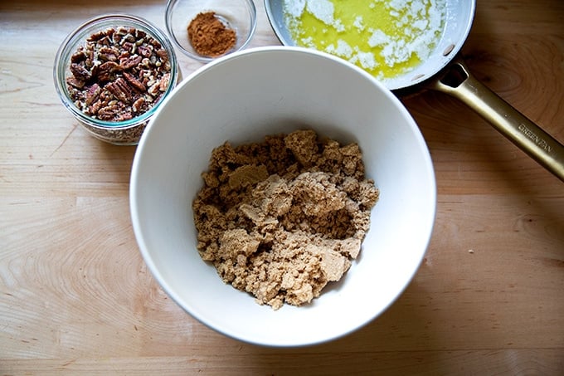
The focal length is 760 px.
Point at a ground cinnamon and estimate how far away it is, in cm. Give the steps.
Location: (211, 35)
Endpoints: (191, 21), (230, 49)
Size in pixels = √((230 − 191)² + (49 − 21)²) = 48 px
Physical size ≈ 4.2 cm
Distance from the camera = focal length × physical size / size in pixels = 760 × 4.2 / 48 = 66.5 cm
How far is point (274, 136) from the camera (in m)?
0.623
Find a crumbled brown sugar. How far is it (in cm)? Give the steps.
Location: (284, 215)
Endpoints: (202, 258), (363, 172)
Size in pixels = √((363 − 202)² + (258 − 172)²) = 183 px
Physical size ≈ 14.1 cm
Distance from the camera = focal length × physical size / size in pixels = 760 × 14.1 / 183 = 58.6 cm
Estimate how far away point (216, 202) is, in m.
0.611
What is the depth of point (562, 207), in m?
0.665
